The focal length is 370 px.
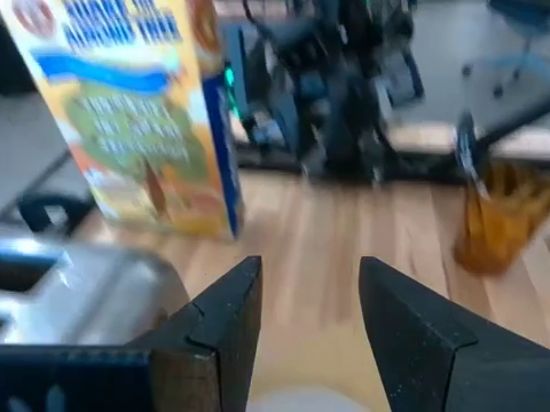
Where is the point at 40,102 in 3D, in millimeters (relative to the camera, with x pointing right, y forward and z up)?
(-1813, 2887, 803)

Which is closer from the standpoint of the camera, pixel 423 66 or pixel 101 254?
pixel 101 254

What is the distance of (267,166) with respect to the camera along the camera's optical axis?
0.607m

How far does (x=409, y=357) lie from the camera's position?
0.240 ft

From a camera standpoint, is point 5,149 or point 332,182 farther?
point 5,149

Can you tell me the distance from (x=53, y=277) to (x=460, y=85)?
9.552 feet

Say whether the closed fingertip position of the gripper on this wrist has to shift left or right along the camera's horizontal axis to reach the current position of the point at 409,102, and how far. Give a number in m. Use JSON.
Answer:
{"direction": "right", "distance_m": 0.115}

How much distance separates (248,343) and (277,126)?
314 mm

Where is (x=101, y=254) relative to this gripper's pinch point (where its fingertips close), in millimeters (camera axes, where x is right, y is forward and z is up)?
(-125, 132, -12)

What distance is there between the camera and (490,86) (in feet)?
8.330

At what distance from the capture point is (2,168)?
7.277ft

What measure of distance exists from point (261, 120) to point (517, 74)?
293.9cm

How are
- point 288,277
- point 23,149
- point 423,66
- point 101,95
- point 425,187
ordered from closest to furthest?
point 101,95, point 288,277, point 425,187, point 23,149, point 423,66

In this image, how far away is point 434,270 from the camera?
440 millimetres

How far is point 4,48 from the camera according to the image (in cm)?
281.0

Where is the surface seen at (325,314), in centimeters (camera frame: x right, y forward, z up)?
(5.6, 40.5, -11.9)

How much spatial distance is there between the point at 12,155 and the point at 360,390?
2.687 metres

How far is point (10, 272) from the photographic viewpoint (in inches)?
9.84

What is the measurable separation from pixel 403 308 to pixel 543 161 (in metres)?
0.627

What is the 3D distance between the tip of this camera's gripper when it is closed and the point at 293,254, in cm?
36.6

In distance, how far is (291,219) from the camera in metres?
0.522

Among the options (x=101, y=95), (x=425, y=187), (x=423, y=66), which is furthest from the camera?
(x=423, y=66)

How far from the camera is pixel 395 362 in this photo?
0.080 meters

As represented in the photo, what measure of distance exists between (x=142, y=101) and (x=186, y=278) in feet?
0.694

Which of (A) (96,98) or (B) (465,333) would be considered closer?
(B) (465,333)

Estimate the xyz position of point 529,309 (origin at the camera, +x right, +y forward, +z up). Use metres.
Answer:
(0.276, 0.392, -0.112)

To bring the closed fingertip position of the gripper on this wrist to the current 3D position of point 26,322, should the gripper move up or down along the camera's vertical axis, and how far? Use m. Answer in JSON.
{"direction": "down", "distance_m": 0.042}
